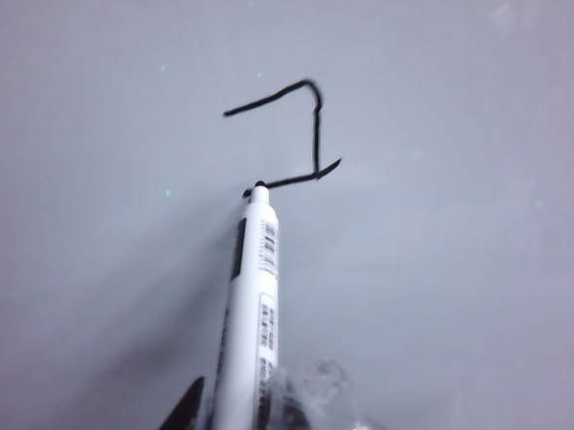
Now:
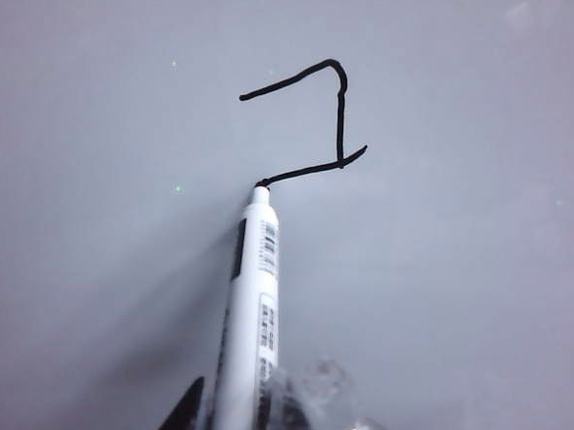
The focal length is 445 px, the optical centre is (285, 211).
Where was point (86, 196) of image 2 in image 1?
[82, 206]
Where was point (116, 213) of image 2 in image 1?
[110, 221]
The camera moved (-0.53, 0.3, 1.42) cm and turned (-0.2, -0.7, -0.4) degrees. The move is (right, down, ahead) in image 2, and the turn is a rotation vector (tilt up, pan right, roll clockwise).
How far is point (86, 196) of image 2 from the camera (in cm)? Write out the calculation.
Match in image 1: (82, 206)
Lens distortion: small
With the camera's turn undone = (82, 206) rotated by (0.2, 0.7, 0.4) degrees = (89, 203)
Shift in y = 203 − 196 = 7 px, too small to triangulate
Depth by eye ≈ 21.2 cm
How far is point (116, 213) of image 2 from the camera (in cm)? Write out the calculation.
Match in image 1: (110, 221)
Lens distortion: small
With the camera's turn undone = (110, 221) rotated by (0.2, 0.7, 0.4) degrees = (116, 218)
Shift in y = 218 − 213 = 5 px, too small to triangulate
Depth by eye ≈ 21.1 cm
